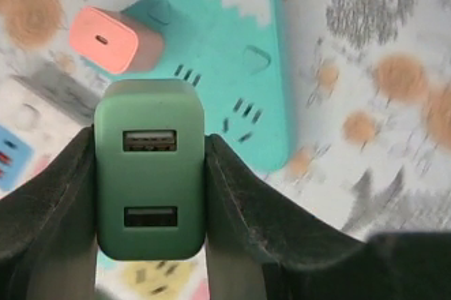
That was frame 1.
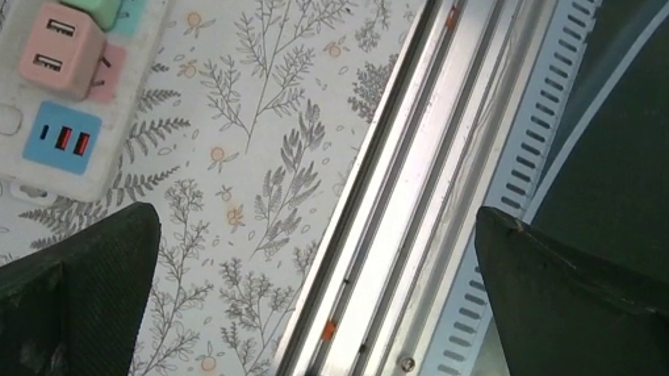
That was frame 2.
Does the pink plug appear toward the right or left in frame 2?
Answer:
left
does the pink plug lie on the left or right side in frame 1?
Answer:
left
